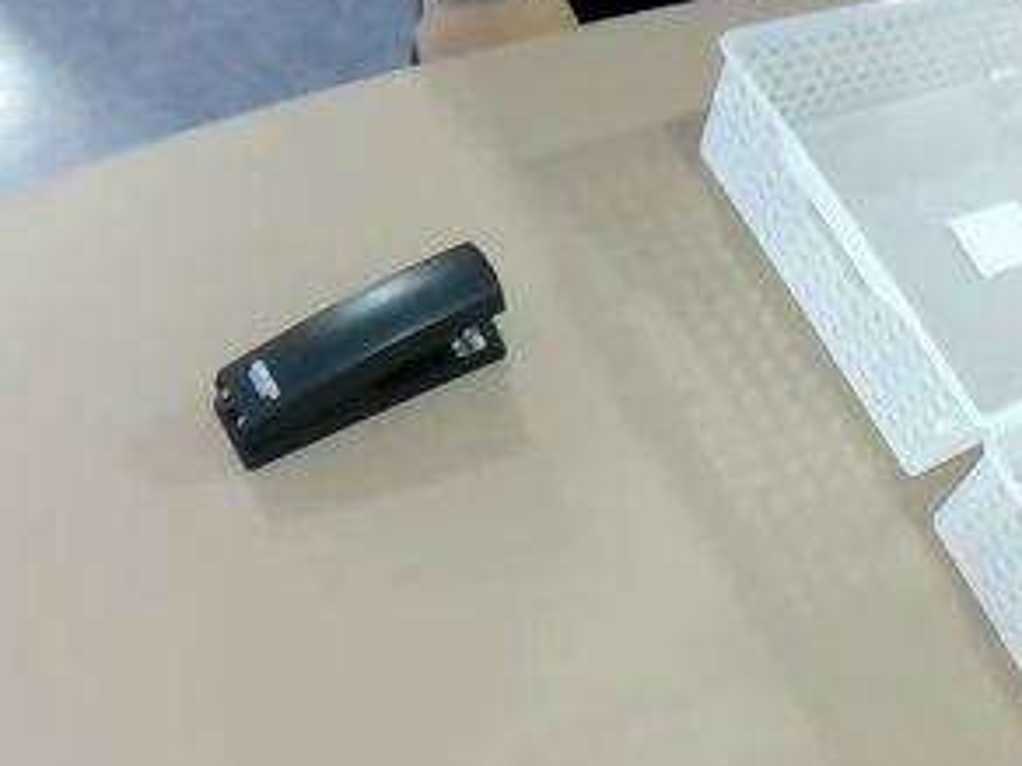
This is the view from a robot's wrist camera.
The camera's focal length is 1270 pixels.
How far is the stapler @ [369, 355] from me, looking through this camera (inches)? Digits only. 18.2
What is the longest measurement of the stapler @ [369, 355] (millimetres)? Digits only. 119
